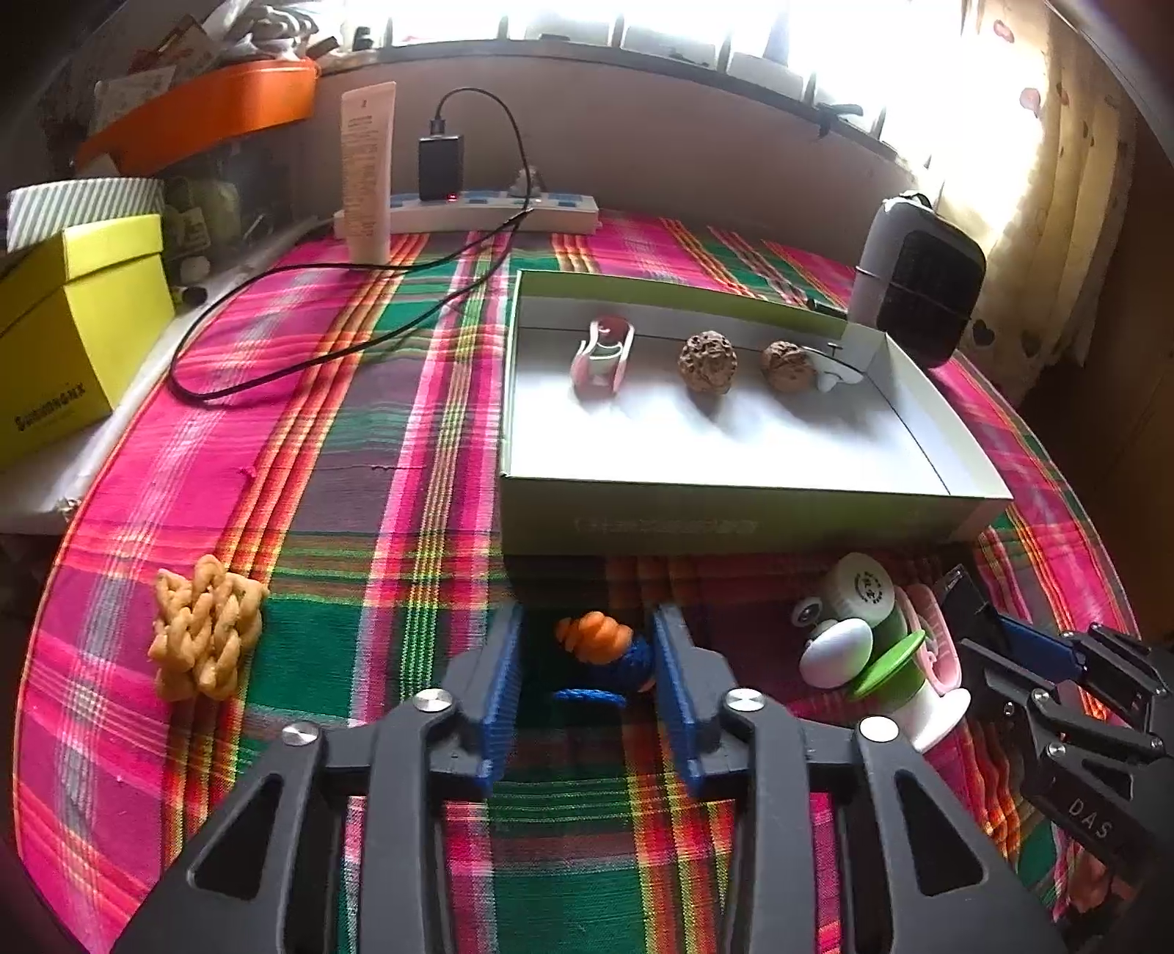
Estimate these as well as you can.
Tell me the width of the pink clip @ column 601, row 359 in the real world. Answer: Roughly 22 mm.
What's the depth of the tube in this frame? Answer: 222 mm, roughly.
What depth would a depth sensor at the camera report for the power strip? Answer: That's 340 mm.
